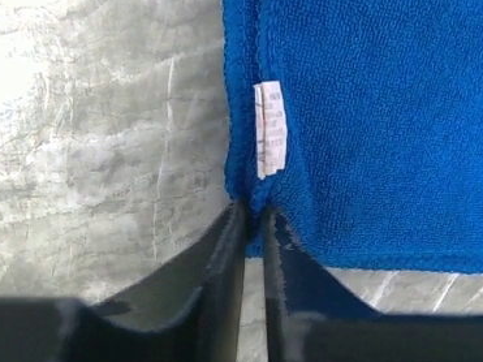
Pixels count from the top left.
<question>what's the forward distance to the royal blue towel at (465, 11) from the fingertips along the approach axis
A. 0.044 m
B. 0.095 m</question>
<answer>A. 0.044 m</answer>
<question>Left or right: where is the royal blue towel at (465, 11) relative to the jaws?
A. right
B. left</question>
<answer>A. right</answer>
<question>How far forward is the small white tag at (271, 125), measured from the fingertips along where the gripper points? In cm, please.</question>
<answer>1.6 cm</answer>
